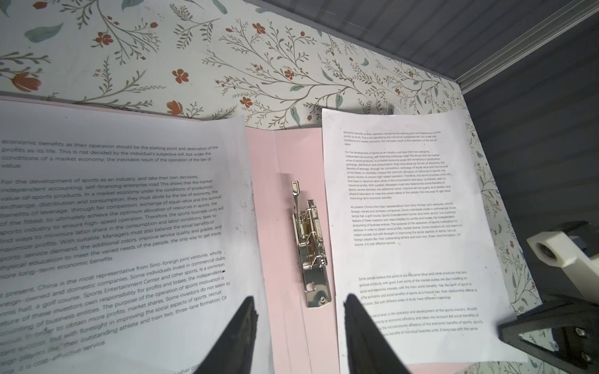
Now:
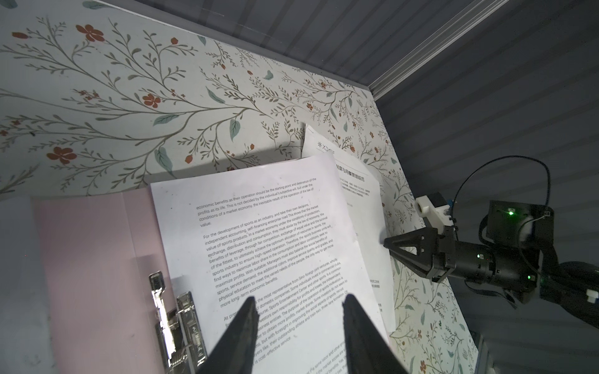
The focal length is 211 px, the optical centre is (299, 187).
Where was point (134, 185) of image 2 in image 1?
[279, 128]
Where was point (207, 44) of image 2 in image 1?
[322, 36]
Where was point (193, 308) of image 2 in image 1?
[315, 211]
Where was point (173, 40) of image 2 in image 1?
[302, 33]
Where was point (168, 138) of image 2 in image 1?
[297, 101]
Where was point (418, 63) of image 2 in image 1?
[521, 52]
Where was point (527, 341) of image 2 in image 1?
out of view
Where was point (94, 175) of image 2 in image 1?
[260, 117]
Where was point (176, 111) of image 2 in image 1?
[302, 83]
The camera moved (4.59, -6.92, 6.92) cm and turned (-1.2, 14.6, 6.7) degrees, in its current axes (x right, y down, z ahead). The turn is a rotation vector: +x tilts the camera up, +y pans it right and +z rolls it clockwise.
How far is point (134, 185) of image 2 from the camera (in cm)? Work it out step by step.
Match in image 1: (279, 128)
Lens distortion: small
With the camera's turn undone = (279, 128) rotated by (1.2, -14.6, -6.7) degrees = (214, 125)
Disparity in x = 214 - 134 = 80 px
Pixels from centre = 214 - 299 = -85 px
Depth = (focal length * move right - pixels from centre * move ahead) / disparity = (211 * 4.59 - (-85) * 6.92) / 80 = (968.49 - (-588.2)) / 80 = 1556.69 / 80 = 19.5 cm
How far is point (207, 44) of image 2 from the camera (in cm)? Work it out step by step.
Match in image 1: (322, 36)
Lens distortion: small, but non-square pixels can throw off triangulation
Depth by eye ~ 29.4 cm
